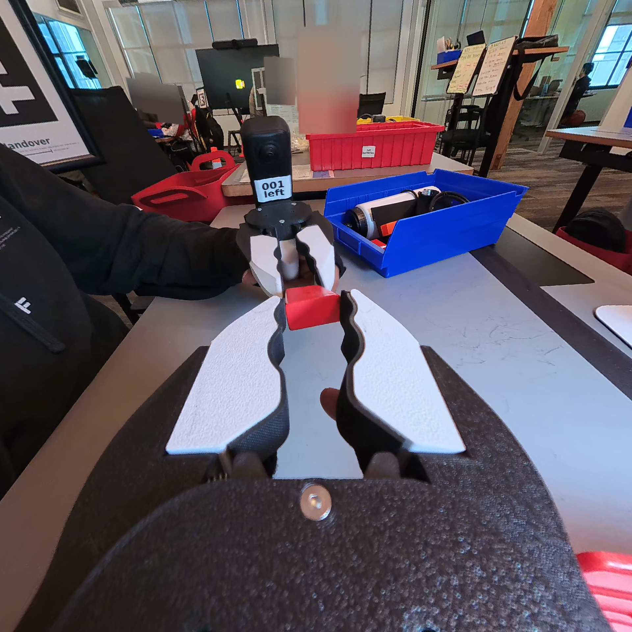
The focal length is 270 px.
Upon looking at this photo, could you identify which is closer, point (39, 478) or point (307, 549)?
point (307, 549)

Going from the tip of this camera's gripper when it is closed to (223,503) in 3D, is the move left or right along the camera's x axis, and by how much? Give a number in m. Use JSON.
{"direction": "left", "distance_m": 0.017}

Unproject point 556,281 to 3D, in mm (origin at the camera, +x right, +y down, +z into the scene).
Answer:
(374, -53, 411)

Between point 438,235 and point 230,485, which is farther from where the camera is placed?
point 438,235

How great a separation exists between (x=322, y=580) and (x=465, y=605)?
2.1cm

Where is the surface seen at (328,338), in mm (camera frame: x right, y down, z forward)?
(16, 29, 341)

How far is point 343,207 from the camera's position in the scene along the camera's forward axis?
54.9cm

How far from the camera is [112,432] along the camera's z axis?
0.839ft

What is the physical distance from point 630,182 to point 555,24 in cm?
297.4

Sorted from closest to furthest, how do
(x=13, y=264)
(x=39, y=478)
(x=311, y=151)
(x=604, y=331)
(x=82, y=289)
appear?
1. (x=39, y=478)
2. (x=13, y=264)
3. (x=604, y=331)
4. (x=82, y=289)
5. (x=311, y=151)

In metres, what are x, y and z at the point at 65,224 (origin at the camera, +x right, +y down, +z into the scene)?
(-0.338, -0.123, 0.357)

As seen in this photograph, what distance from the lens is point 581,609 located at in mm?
41

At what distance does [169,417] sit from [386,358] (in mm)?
66

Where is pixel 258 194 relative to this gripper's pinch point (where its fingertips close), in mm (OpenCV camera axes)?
(-63, -126, 148)

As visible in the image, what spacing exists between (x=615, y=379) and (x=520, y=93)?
370.4cm

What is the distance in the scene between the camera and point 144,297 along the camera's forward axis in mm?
526

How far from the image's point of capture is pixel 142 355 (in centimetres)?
33.3

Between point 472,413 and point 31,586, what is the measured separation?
0.29m

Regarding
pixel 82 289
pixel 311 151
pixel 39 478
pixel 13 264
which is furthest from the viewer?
pixel 311 151

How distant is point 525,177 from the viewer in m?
3.50

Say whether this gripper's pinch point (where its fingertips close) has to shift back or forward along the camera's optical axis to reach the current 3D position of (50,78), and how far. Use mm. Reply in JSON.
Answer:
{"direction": "forward", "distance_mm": 383}

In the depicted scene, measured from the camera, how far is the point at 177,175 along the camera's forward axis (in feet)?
3.57

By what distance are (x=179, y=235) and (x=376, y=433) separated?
1.392 feet

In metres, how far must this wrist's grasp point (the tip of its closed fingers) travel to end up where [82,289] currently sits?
0.46

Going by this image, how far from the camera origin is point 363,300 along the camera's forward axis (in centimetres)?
12.0

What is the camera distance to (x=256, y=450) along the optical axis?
2.72 inches
